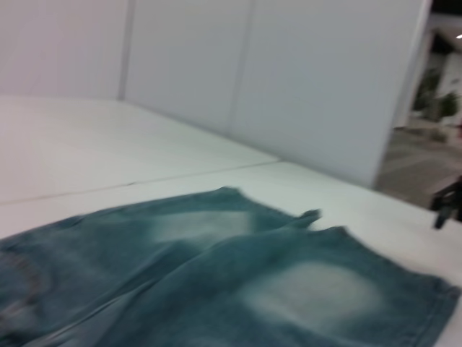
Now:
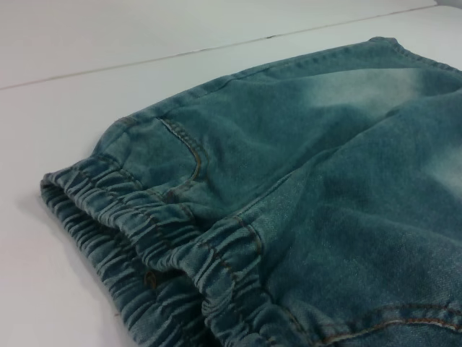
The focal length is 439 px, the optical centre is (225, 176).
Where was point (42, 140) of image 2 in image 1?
out of view
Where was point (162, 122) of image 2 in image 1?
[6, 254]
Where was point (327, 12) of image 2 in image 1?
[188, 166]
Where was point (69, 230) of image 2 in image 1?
out of view
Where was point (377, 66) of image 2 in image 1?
[221, 209]
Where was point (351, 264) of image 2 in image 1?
out of view
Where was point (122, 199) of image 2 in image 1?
out of view
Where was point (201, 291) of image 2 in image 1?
out of view
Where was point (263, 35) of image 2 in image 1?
[126, 182]
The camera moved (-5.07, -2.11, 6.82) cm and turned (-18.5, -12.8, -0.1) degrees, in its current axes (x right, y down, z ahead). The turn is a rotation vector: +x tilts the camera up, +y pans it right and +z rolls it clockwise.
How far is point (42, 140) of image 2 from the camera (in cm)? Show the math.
Same point in image 1: out of view, so can't triangulate
Depth by eye ≈ 33.3 cm
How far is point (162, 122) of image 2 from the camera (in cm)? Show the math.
Same point in image 1: (6, 254)
Lens distortion: small
Without the rotation = (6, 254) rotated by (18.5, 12.8, 0.1) degrees = (119, 110)
Shift in x = 119 - 162 = -43 px
Pixels from centre = 119 - 225 = -106 px
Depth = (focal length * move right - pixels from centre * move ahead) / shift = (439 * (-5.07) - (-106) * 6.82) / (-43) = (-2225.73 - (-722.92)) / (-43) = -1502.81 / (-43) = 34.9 cm
